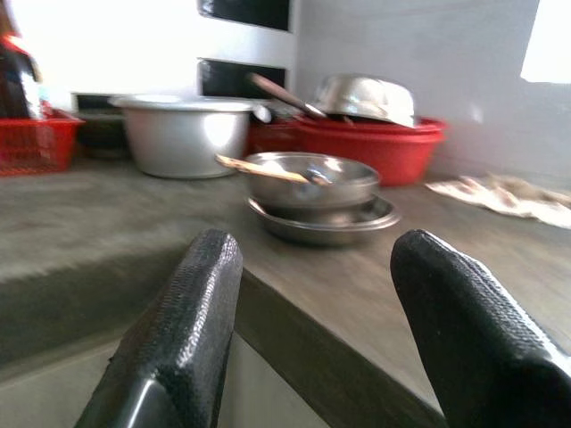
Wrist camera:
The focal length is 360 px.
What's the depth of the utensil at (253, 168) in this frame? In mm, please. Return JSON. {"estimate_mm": 314}
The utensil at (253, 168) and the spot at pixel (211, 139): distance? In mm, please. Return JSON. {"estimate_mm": 292}
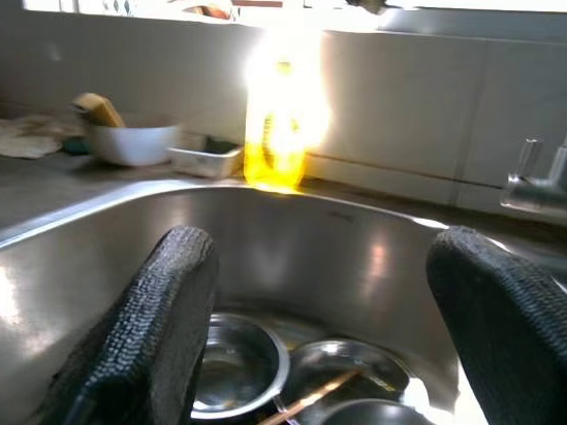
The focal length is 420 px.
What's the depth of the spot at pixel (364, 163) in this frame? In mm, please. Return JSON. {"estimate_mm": 539}
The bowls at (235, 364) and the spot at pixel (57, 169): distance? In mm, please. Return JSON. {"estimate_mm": 331}
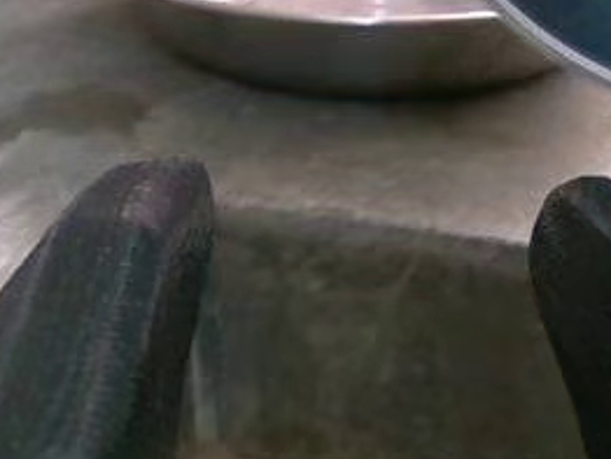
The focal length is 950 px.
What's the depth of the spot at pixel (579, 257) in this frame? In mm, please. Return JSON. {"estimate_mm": 92}
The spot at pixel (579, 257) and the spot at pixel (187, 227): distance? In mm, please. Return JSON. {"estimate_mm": 38}
